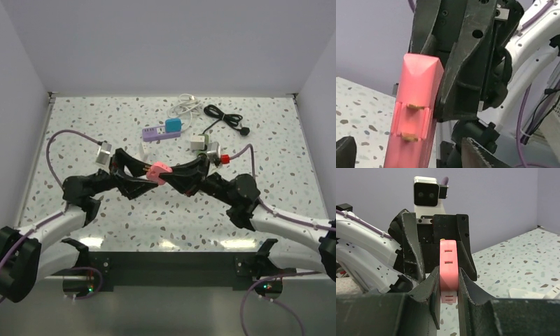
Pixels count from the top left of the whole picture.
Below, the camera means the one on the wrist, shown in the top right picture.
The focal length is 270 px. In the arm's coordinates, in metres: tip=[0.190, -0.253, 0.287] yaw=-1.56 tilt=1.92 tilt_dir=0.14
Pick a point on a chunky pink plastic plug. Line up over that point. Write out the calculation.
Chunky pink plastic plug: pixel (413, 121)
Spot straight below the gripper: (407, 142)
Error right in the image ≈ -0.004 m
Error up in the image ≈ -0.018 m (as if seen from straight overhead; perspective puts the point's pixel above the landing spot)
Image right, in the arm's axes = (cos(yaw), sin(yaw)) = (cos(-1.56), sin(-1.56)) = (0.011, -1.000)
Image up, in the arm's axes = (-sin(yaw), cos(yaw)) = (1.000, 0.011)
Move = error right * image right + error up * image up = -0.004 * (0.011, -1.000) + (-0.018) * (1.000, 0.011) = (-0.018, 0.004) m
Goal = tip + move = (0.190, -0.253) + (-0.018, 0.004) = (0.172, -0.249) m
Distance to move = sqrt((-0.018)^2 + 0.004^2) = 0.018 m
Lined up before the move (within 0.02 m)? 0.018 < 0.02, so yes
